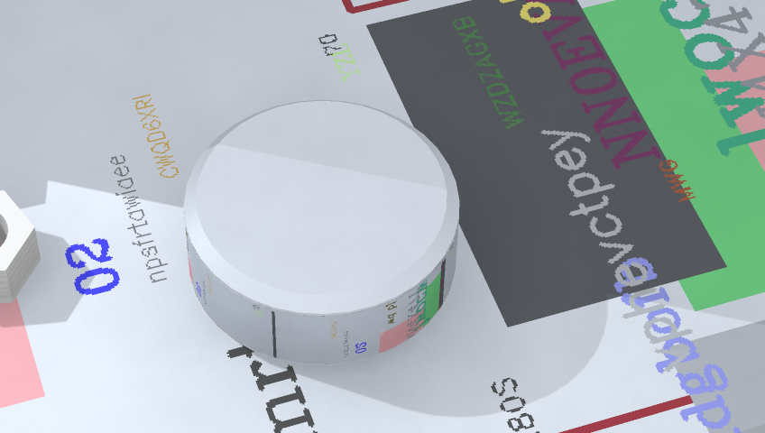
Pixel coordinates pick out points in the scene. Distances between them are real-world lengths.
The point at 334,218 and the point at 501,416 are 3.1 in apart.
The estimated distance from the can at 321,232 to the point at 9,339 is 4.1 in.
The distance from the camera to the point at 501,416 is 24.5 in.
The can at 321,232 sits 24.5 in from the camera.
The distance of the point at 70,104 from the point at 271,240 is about 4.6 in.
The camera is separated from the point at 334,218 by 24.6 in.
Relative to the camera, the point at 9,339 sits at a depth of 25.1 in.
